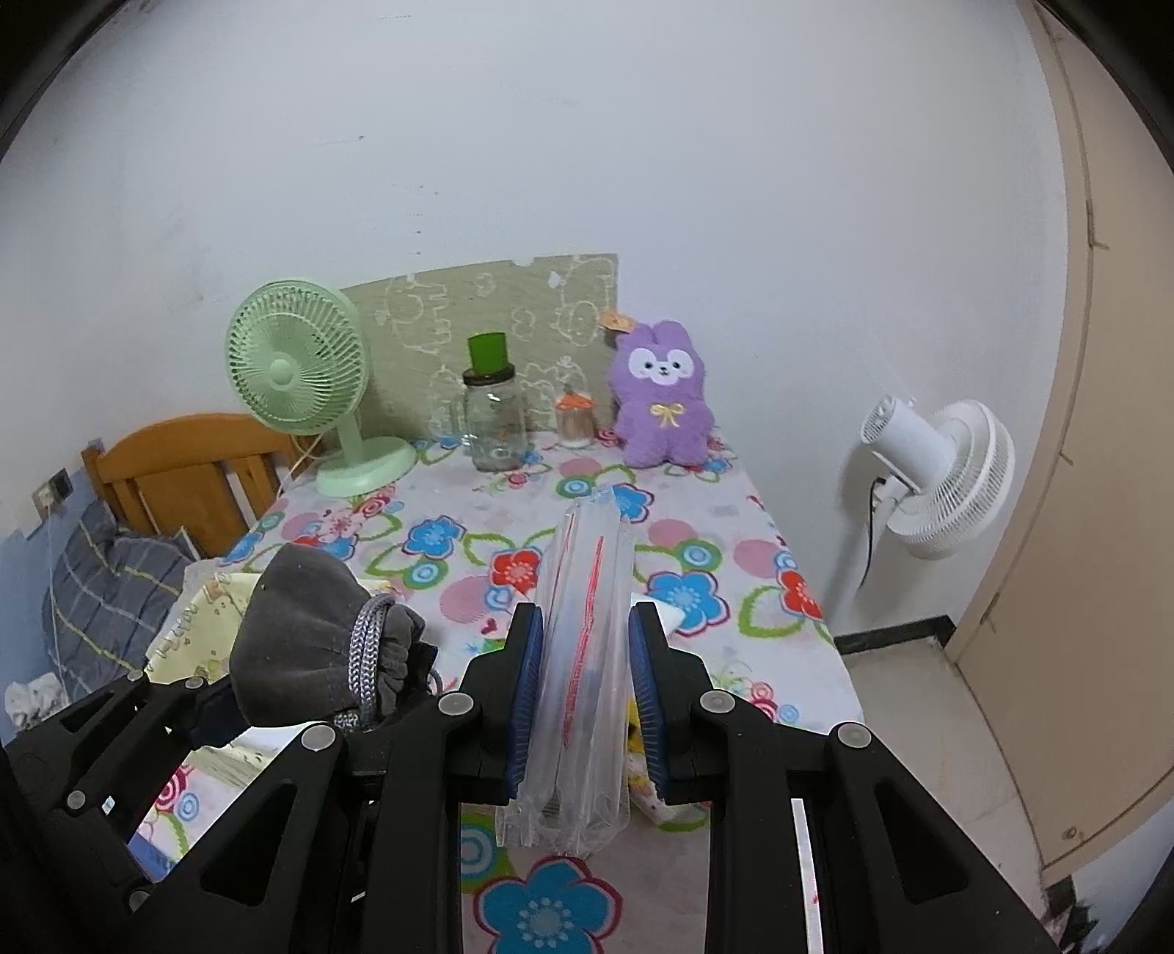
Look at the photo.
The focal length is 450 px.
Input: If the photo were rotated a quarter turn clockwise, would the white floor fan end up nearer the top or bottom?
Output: bottom
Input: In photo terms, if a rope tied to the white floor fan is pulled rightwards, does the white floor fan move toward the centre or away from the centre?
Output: away from the centre
